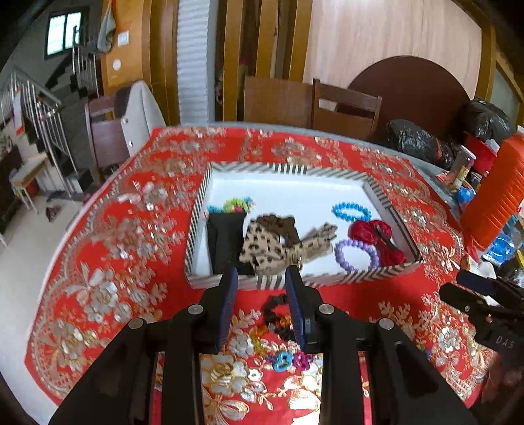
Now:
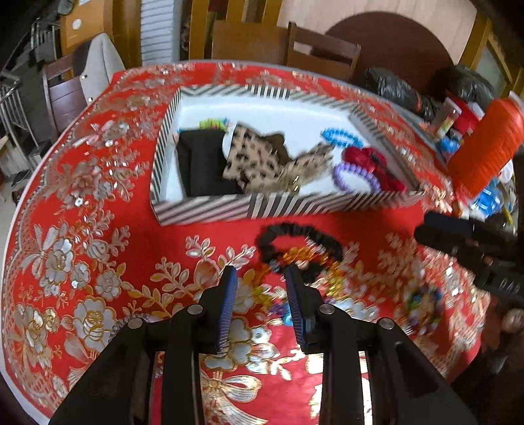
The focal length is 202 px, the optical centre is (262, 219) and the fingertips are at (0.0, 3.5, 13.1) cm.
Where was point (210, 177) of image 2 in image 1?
[230, 256]
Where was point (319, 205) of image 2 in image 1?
[314, 282]
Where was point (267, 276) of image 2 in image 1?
[266, 334]
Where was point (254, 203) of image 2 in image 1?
[261, 281]
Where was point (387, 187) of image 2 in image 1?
[387, 260]
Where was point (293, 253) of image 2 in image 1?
[288, 320]
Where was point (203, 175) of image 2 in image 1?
[225, 254]
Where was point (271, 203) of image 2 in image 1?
[274, 281]
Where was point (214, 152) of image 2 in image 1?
[234, 236]
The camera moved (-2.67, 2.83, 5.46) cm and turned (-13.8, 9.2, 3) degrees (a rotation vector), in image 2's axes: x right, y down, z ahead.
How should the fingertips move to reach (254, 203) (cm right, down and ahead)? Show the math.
Match in image 1: (261, 281)
Lens distortion: too large to triangulate
Estimated depth ~ 15.9 cm
Right of the camera = (x - centre x) * depth / focal length = (254 - 262) * 15.9 / 202 = -0.6 cm
Down from the camera = (y - centre y) * depth / focal length = (203 - 219) * 15.9 / 202 = -1.3 cm
Offset = (right, down, depth) - fingertips = (-0.6, -1.3, 15.9) - (0.0, 3.5, 13.1) = (-0.6, -4.8, 2.8) cm
Between the fingers? no
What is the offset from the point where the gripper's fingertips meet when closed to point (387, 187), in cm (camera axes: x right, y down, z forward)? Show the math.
Match in image 1: (387, 260)
Lens distortion: noticeable, but triangulation still works here
With the camera's turn undone = (387, 260) rotated by (13.8, -9.2, -3) degrees = (345, 204)
Parallax in x = 345 - 387 = -42 px
Pixels from centre = 345 - 262 = 83 px
Depth = (focal length * move right - pixels from centre * move ahead) / parallax = (202 * (-2.67) - 83 * 5.46) / (-42) = (-539.34 - 453.18) / (-42) = -992.52 / (-42) = 23.6 cm
Right of the camera ~ 17.2 cm
Down from the camera ~ -4.4 cm
Offset = (right, down, depth) - fingertips = (17.2, -4.4, 23.6) - (0.0, 3.5, 13.1) = (17.2, -7.9, 10.5) cm
Between the fingers? no
